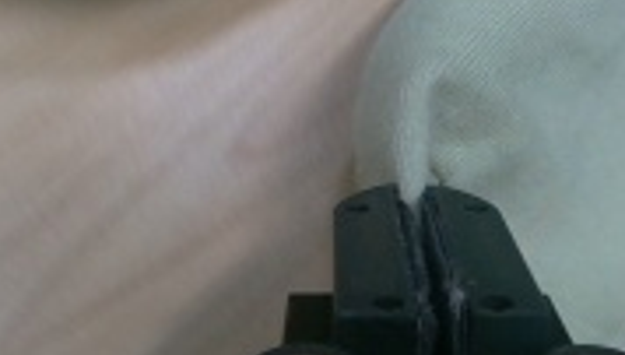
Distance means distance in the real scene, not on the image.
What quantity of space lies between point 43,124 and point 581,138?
0.093 m

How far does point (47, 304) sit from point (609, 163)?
0.099m

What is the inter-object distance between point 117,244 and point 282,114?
0.123 ft

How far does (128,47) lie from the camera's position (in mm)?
139

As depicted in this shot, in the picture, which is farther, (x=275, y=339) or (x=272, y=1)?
(x=272, y=1)

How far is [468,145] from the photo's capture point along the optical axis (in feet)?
0.402

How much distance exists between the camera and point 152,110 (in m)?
0.134

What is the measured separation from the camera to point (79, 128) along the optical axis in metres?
0.130

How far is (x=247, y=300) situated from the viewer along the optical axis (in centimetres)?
12.1

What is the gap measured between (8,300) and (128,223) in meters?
0.021

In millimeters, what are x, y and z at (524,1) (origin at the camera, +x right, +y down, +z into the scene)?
(35, -29, 127)

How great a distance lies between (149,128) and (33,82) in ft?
0.069

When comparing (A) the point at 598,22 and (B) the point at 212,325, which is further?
(A) the point at 598,22

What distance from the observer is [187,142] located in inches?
5.20

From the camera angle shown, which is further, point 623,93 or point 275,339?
point 623,93

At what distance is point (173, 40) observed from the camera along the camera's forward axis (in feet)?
0.462

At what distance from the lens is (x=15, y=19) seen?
0.137m

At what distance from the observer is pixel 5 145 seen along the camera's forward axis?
0.413ft

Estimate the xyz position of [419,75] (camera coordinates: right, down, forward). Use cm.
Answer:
(1.6, -1.5, 11.6)

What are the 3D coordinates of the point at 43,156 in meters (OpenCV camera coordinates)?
(-0.044, -0.003, 0.126)
